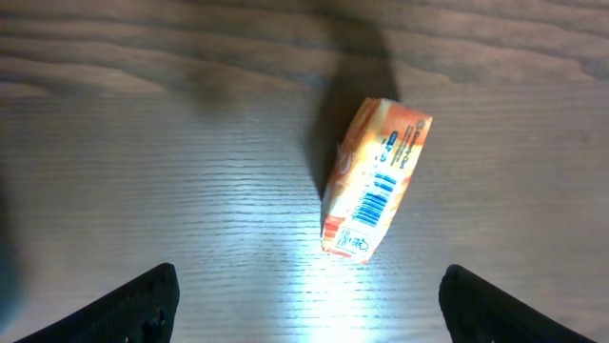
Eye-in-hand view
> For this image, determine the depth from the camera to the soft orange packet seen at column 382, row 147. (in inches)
~5.2 inches
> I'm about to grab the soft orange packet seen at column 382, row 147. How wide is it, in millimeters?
~35 millimeters
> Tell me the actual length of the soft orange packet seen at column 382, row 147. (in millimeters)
~76 millimeters
